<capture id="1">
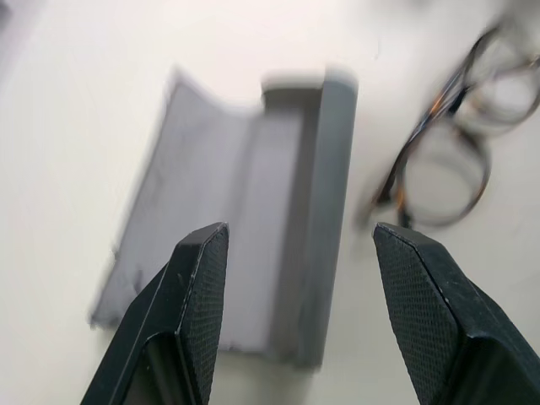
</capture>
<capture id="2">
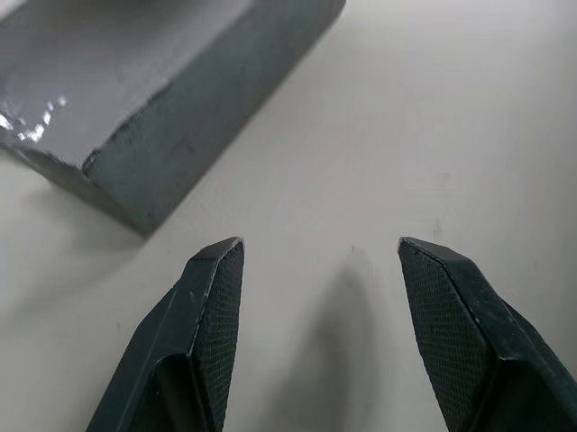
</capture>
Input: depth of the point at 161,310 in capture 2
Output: 68 millimeters
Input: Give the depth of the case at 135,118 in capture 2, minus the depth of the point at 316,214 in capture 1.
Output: -38 millimeters
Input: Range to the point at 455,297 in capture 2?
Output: 69 millimeters
